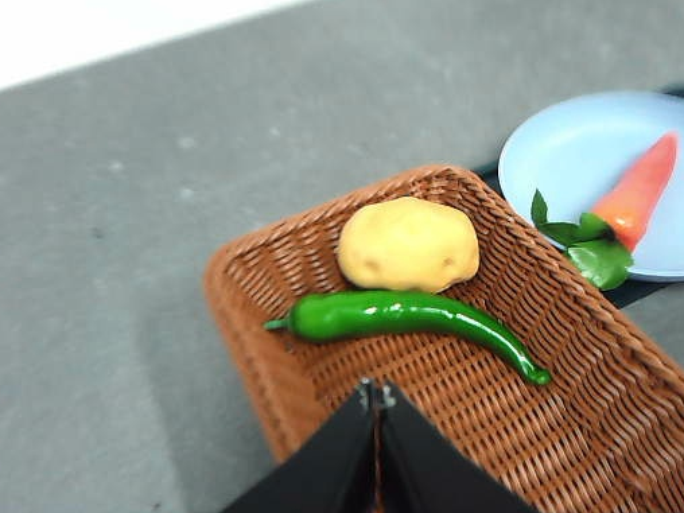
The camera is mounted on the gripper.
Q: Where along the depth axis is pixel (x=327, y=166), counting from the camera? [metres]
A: Somewhere near 0.529 metres.
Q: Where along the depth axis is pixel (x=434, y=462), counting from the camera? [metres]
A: Somewhere near 0.092 metres.
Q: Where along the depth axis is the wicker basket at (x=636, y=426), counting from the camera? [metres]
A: Somewhere near 0.305 metres.
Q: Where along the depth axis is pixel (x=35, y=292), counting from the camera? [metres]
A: Somewhere near 0.471 metres.
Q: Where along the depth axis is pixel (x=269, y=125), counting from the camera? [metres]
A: Somewhere near 0.579 metres.
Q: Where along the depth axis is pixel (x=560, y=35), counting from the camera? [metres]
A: Somewhere near 0.618 metres.
